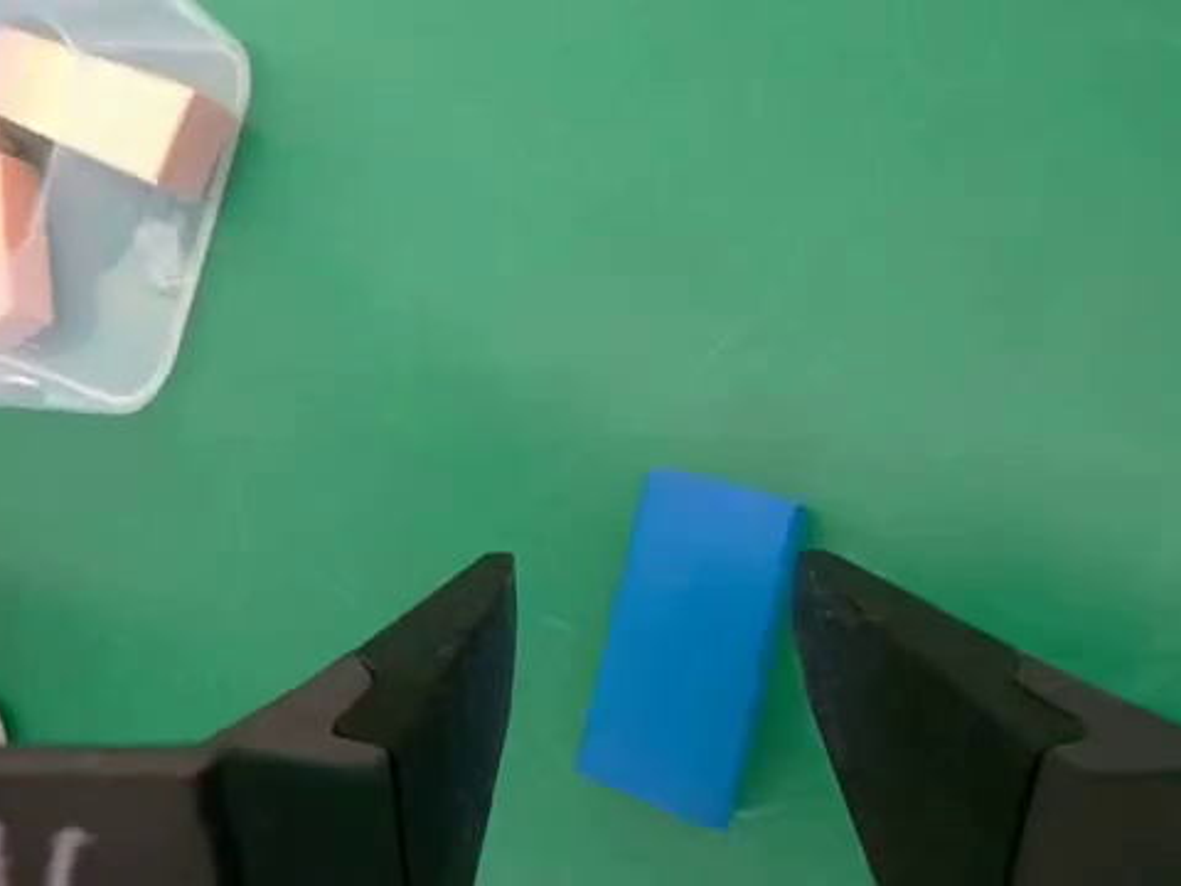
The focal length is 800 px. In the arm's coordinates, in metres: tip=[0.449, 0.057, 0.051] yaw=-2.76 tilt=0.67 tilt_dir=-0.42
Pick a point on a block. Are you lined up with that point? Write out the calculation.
Block: pixel (714, 537)
Going straight down, the gripper lands at: (741, 569)
Error right in the picture ≈ -0.005 m
Error up in the picture ≈ 0.006 m
Picture right, in the arm's axes = (cos(yaw), sin(yaw)) = (cos(-2.76), sin(-2.76)) = (-0.928, -0.372)
Picture up, in the arm's axes = (-sin(yaw), cos(yaw)) = (0.372, -0.928)
Move = error right * picture right + error up * picture up = -0.005 * (-0.928, -0.372) + 0.006 * (0.372, -0.928) = (0.007, -0.004) m
New position = tip + move = (0.449, 0.057) + (0.007, -0.004) = (0.456, 0.053) m
Length of the move = sqrt(0.007^2 + (-0.004)^2) = 0.008 m
Lined up (within 0.02 m)? 0.008 < 0.02, so yes
